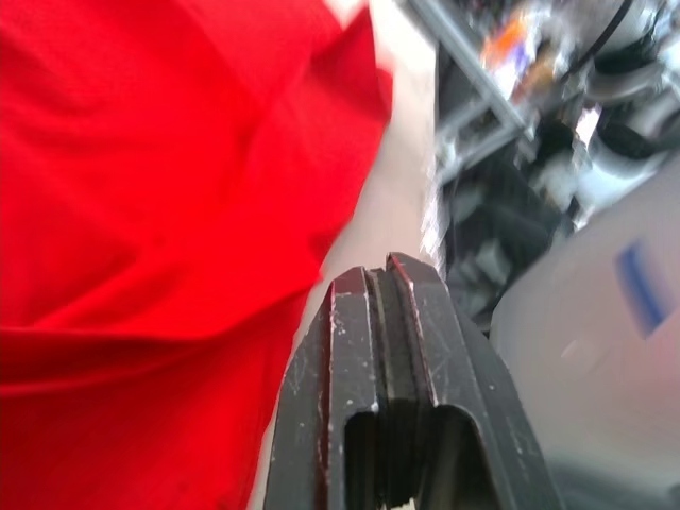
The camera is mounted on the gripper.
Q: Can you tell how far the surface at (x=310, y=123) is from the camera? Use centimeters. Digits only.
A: 26.7
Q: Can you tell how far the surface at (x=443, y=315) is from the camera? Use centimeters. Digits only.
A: 6.7
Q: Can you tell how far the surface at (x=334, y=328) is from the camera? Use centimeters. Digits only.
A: 6.6
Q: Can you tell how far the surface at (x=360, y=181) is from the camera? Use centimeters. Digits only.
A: 26.9
